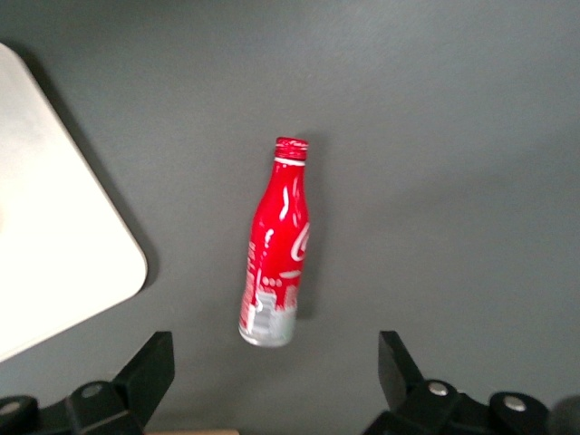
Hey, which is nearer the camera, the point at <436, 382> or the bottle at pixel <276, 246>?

Weighing the point at <436, 382> against the bottle at pixel <276, 246> for camera distance, the nearer is the point at <436, 382>.

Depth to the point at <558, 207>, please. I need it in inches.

The camera sees the point at <558, 207> at a depth of 13.2 in.

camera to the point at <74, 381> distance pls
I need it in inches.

The distance from the camera to the point at <74, 381> comes out to 14.8 in.

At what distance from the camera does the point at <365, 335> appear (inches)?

The point at <365, 335> appears at a camera distance of 14.3 in.

